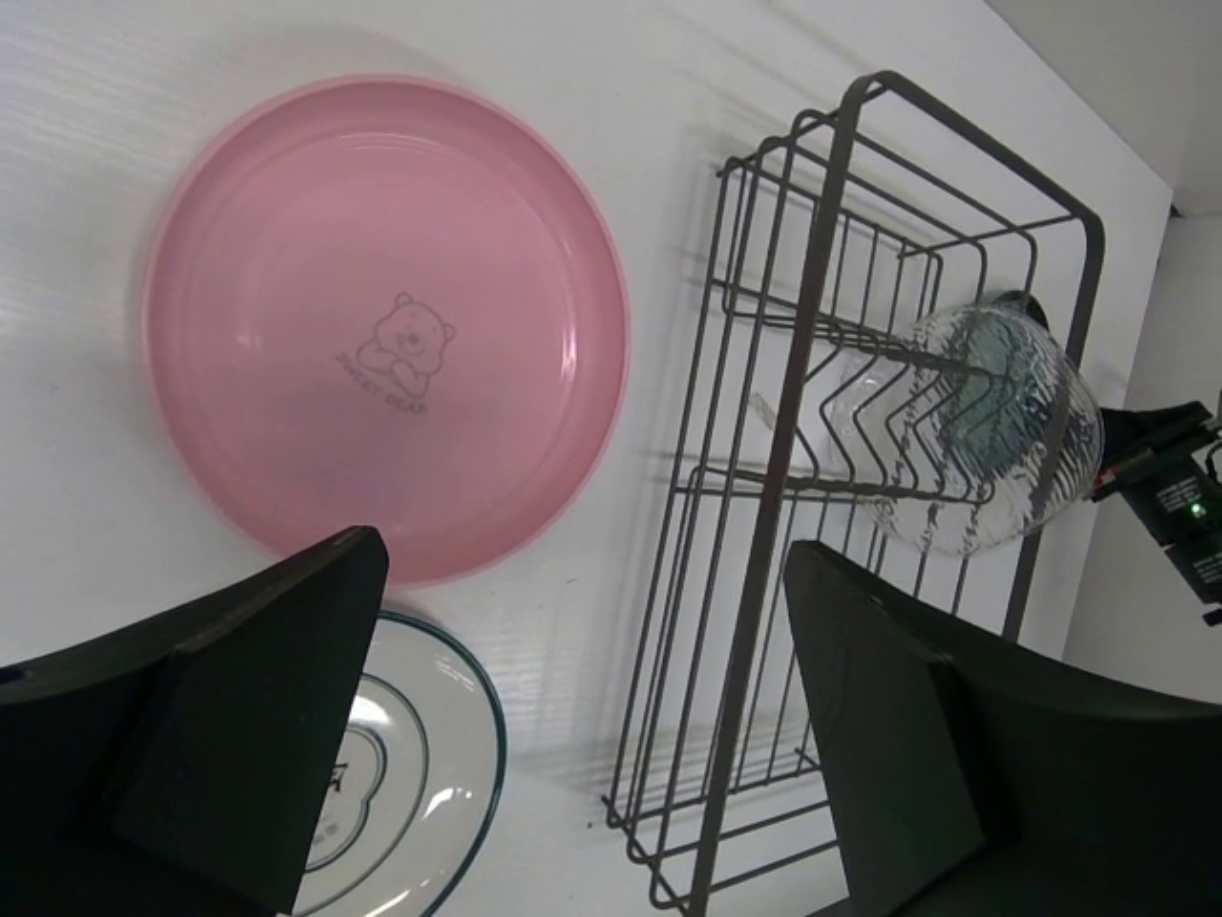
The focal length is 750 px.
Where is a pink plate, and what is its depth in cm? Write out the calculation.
Location: (388, 310)
Endpoints: (150, 267), (623, 383)
Span in pixels = √((623 - 150)² + (383 - 267)²) = 487 px
Actual span ≈ 19.9 cm
Depth = focal length · actual span / span in pixels = 750 · 19.9 / 487 = 30.6 cm
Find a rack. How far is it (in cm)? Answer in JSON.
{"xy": [829, 218], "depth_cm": 29.7}
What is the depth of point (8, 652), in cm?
25.3
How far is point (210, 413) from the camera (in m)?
0.268
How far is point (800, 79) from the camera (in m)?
0.427
